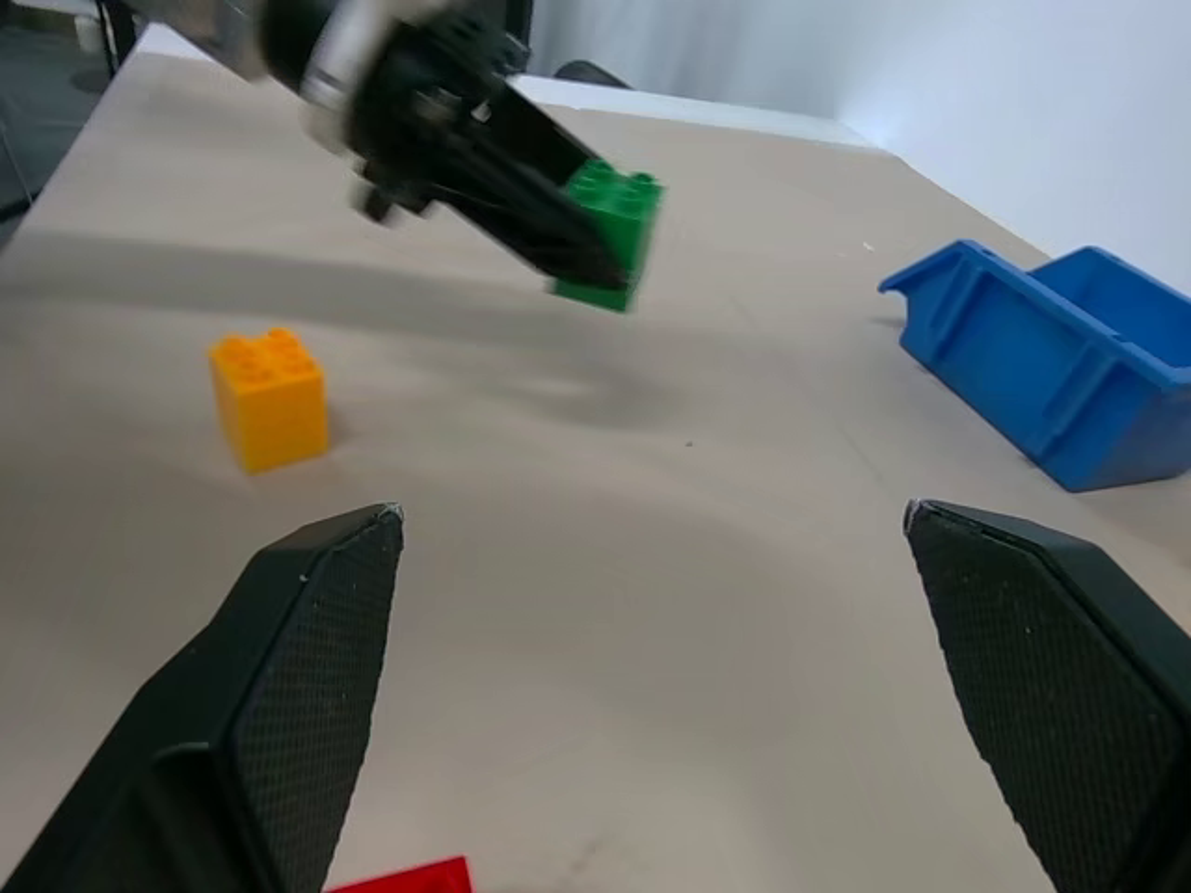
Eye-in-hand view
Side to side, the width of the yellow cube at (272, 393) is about four centimetres.
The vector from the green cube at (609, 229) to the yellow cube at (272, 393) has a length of thirteen centimetres.
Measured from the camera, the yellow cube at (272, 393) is twenty-five centimetres away.
